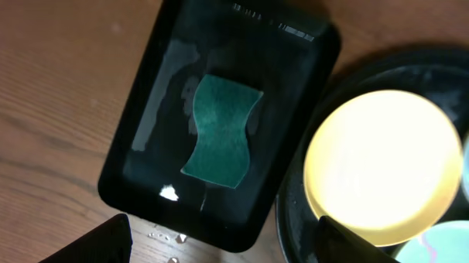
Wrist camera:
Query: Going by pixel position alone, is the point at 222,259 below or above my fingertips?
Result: The point at 222,259 appears below the fingertips in the photo.
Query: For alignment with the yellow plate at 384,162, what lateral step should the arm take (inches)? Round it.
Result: About 8 in right.
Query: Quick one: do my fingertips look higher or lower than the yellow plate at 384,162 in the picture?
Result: In the picture, the fingertips appear lower than the yellow plate at 384,162.
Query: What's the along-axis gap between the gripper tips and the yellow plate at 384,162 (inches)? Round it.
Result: Something like 8 in.
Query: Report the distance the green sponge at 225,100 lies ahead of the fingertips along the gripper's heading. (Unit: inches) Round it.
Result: Still 8 in.
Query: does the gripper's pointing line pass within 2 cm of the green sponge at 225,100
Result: Yes.
